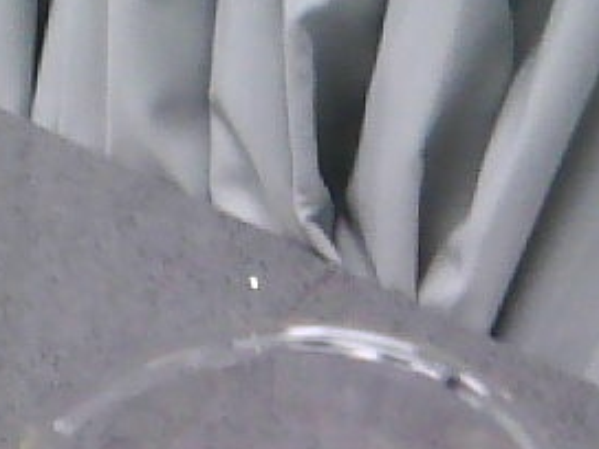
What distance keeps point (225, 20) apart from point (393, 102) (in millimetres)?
98

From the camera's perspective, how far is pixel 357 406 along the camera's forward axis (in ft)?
0.408

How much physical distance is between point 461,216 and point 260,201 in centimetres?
11.0

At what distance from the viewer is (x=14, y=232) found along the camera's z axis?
20.35 inches

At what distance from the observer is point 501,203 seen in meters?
0.495

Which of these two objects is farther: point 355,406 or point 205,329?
point 205,329

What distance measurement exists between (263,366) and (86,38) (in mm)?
477

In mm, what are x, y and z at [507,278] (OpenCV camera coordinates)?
(100, 26, 519)

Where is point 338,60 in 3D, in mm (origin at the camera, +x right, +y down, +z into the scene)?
(18, -76, 507)

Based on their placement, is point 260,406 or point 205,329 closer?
point 260,406

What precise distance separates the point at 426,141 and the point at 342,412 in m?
0.381

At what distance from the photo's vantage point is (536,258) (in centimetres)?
53.2

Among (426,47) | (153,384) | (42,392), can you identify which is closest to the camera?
(153,384)

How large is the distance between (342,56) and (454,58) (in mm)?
58

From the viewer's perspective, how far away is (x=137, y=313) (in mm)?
485

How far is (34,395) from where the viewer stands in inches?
16.72

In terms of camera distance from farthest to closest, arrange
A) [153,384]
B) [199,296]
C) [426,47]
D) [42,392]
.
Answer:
[199,296], [426,47], [42,392], [153,384]

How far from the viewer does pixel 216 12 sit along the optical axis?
0.543 metres

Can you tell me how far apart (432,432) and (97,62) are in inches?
18.96

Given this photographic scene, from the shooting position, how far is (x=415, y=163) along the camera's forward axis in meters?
0.501

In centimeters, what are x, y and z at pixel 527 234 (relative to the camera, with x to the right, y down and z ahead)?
(10.7, 0.5, 50.6)

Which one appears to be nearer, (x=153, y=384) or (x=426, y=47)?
(x=153, y=384)

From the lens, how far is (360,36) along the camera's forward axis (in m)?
0.501
